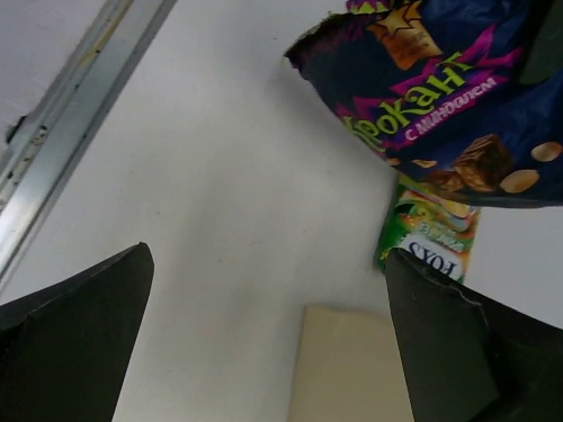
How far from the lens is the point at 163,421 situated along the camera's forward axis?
0.344 m

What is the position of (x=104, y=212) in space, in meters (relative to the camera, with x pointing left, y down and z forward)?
(0.134, 0.001, 0.335)

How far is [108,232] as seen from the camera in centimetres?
33.5

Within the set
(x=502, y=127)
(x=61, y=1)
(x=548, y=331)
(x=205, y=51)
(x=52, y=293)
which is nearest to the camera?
(x=548, y=331)

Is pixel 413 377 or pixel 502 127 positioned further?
pixel 502 127

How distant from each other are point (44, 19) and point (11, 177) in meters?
0.120

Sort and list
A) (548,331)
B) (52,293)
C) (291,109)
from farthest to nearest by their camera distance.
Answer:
1. (291,109)
2. (52,293)
3. (548,331)

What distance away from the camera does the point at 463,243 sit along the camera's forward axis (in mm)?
492

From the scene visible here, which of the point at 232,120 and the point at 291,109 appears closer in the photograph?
the point at 232,120

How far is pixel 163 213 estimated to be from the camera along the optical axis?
0.357m

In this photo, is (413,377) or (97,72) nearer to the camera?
(413,377)

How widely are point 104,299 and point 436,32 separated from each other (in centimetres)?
22.5

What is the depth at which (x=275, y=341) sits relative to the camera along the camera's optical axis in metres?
0.398

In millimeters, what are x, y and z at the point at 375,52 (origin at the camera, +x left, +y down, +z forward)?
(-59, -99, 274)

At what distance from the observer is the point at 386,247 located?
45.5 centimetres

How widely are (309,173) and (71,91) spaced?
21.7 cm

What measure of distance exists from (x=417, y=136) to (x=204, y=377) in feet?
0.830

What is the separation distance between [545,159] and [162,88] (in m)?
0.291

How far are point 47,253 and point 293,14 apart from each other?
12.38 inches

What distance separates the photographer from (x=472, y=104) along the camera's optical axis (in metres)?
0.278

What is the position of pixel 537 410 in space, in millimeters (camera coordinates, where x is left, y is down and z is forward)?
(-36, 28, 61)

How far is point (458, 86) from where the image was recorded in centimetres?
27.1

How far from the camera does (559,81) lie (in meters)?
0.261
